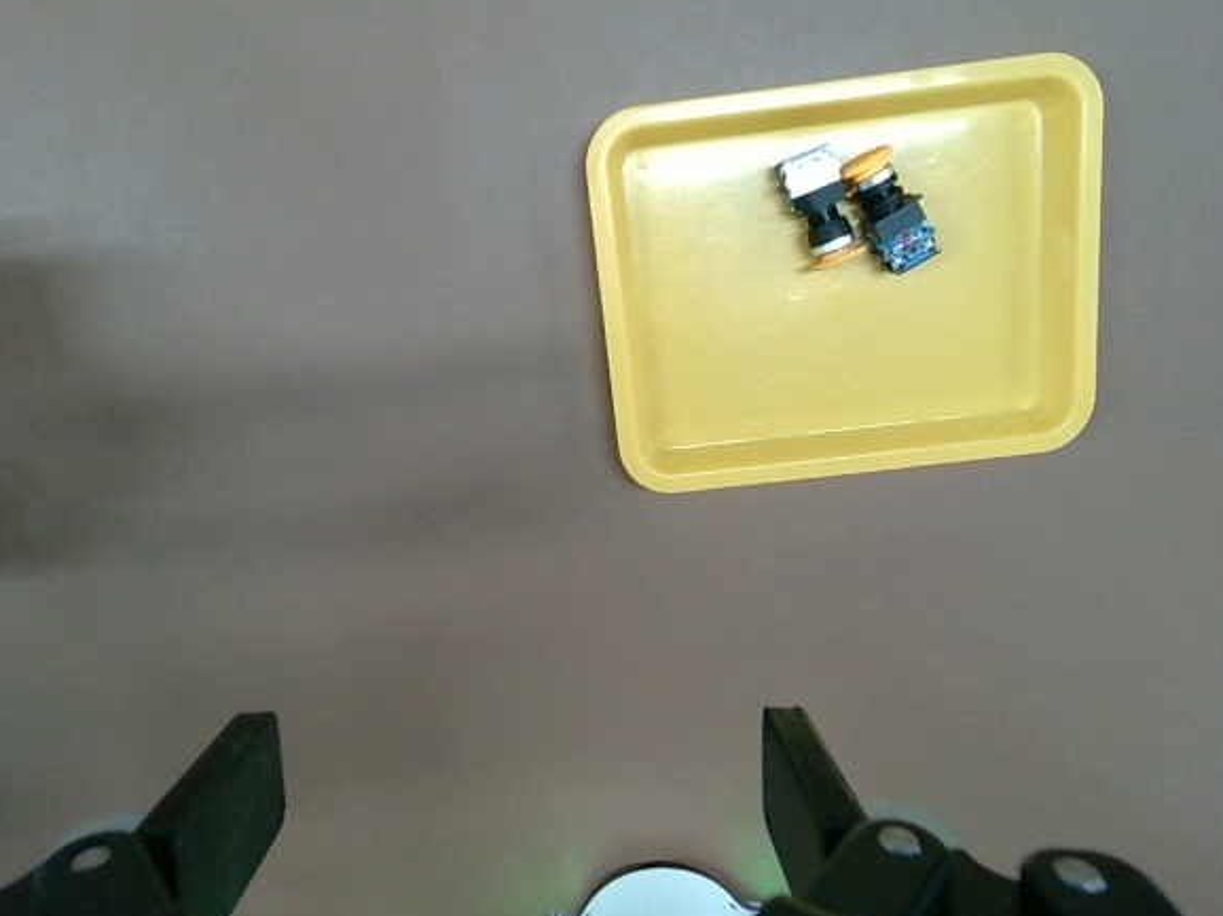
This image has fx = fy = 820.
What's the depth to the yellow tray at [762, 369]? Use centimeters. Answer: Maybe 59.2 centimeters.
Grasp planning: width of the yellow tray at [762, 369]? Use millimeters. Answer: Best guess: 329 millimeters.
